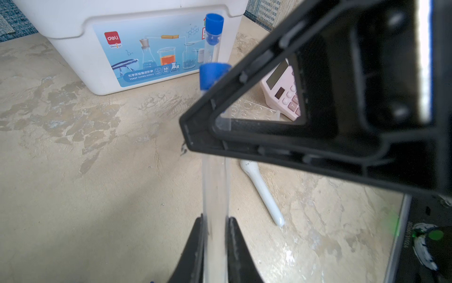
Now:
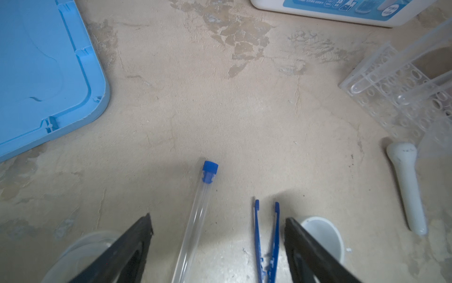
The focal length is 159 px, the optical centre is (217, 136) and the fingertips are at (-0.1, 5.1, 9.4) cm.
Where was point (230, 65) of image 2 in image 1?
[81, 161]
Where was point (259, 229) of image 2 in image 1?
out of view
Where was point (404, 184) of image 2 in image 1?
[258, 190]
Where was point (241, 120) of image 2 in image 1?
[102, 213]
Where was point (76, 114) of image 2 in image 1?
out of view
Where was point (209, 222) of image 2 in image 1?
out of view
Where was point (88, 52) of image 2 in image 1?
out of view
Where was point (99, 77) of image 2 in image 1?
out of view
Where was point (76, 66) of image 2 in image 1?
out of view
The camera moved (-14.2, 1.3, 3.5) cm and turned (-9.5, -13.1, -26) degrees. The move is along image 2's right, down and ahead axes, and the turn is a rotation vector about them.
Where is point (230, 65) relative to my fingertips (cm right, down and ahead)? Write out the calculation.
Match in image 1: (81, 161)
Lens distortion: small
Without the rotation = (81, 161) rotated by (9.5, 13.1, 26) degrees = (140, 87)
Shift in x = 140 − 230 = -90 px
Pixels from centre = 140 − 217 = -77 px
Depth = (focal length × move right − pixels from centre × move ahead) ÷ shift = (159 × (-14.2) − (-77) × 3.5) ÷ (-90) = (-2257.8 − (-269.5)) ÷ (-90) = -1988.3 ÷ (-90) = 22.1 cm
Right of the camera ≈ 1.9 cm
Down from the camera ≈ -9.3 cm
From the fingertips = (right, down, depth) − fingertips = (1.9, -9.3, 22.1) − (-0.1, 5.1, 9.4) = (2.0, -14.4, 12.7) cm
Would the fingertips close on that exact spot? no
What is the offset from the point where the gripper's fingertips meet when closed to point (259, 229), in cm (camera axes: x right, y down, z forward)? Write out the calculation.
Match in image 1: out of view, so can't triangulate
Depth by eye ≈ 16.6 cm
Right of the camera ≈ 4.5 cm
Down from the camera ≈ 9.1 cm
From the fingertips = (right, down, depth) − fingertips = (4.5, 9.1, 16.6) − (-0.1, 5.1, 9.4) = (4.6, 4.0, 7.2) cm
Would the fingertips close on that exact spot? no
